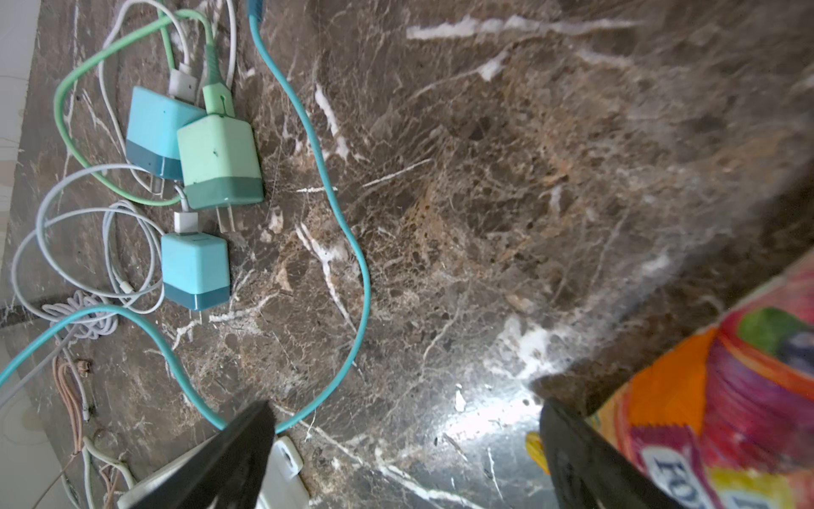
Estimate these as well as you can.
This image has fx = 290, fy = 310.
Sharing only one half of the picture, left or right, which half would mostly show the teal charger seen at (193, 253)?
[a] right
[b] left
b
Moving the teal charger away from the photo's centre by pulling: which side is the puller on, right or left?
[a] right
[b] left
b
